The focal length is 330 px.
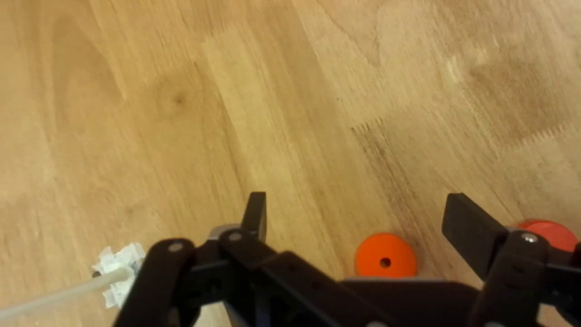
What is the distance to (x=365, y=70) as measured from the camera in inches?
9.25

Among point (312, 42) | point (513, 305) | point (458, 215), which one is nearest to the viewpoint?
point (513, 305)

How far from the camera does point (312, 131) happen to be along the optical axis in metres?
0.238

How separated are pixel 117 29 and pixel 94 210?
0.149 meters

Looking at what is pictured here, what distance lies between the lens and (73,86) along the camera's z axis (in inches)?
10.95

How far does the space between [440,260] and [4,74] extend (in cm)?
38.4

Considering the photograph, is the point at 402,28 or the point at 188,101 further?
the point at 188,101

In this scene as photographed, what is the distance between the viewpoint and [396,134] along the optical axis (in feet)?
0.745

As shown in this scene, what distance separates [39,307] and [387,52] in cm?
26.7

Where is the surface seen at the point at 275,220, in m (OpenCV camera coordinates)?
(-0.012, 0.039, 0.237)

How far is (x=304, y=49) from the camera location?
24.5 centimetres

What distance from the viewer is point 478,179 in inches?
8.47

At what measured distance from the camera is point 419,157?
223 mm

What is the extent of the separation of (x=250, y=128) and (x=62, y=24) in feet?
0.639

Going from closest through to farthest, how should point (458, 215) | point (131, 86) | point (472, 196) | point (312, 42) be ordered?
point (458, 215)
point (472, 196)
point (312, 42)
point (131, 86)

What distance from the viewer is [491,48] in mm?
221

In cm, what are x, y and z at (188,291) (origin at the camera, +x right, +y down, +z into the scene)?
(-3.2, 3.9, 10.3)

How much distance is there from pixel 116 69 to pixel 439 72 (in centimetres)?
24.7

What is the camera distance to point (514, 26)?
22.0 centimetres

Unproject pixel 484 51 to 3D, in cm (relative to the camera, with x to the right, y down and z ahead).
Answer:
(12.8, -7.6, 22.2)

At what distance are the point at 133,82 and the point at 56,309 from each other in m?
0.189
